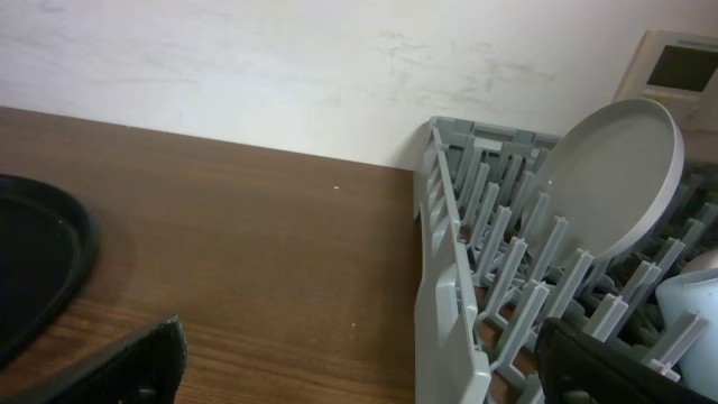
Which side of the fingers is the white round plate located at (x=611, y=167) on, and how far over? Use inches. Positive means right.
10.1
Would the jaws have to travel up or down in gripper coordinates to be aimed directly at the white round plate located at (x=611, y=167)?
down
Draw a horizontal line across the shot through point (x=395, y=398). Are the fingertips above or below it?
above
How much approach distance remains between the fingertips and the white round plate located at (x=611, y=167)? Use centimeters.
27.6
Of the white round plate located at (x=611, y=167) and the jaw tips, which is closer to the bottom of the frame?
the jaw tips
